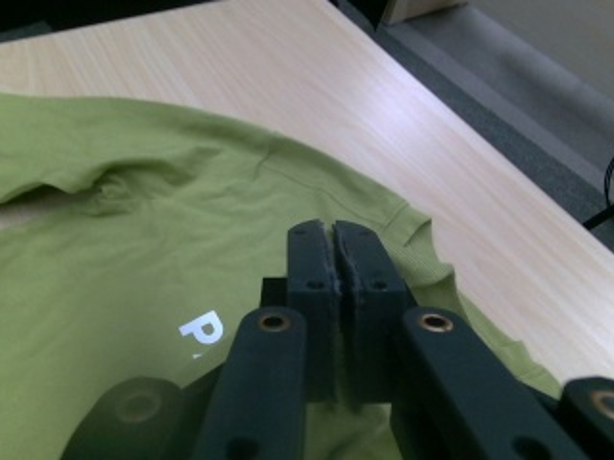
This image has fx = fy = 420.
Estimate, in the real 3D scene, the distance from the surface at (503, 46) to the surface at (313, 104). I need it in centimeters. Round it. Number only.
164

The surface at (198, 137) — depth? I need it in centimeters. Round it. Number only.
34

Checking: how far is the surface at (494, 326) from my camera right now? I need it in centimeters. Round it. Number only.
28

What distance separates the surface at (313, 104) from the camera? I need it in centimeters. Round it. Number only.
39

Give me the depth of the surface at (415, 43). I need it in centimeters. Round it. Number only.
166

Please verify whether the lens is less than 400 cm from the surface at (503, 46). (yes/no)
yes

